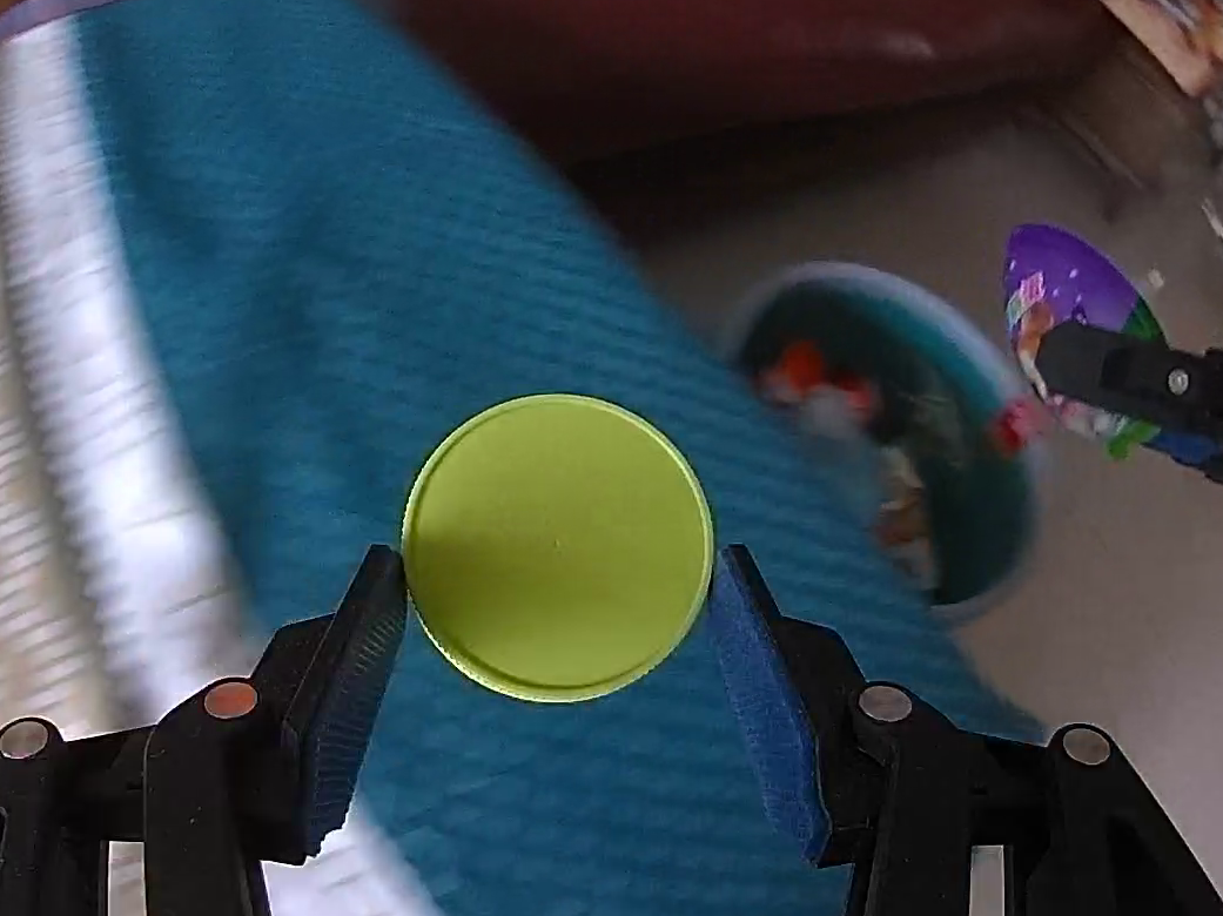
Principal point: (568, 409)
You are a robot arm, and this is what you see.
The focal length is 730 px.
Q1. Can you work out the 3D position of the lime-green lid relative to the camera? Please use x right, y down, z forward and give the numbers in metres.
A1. 0.001, 0.023, 0.121

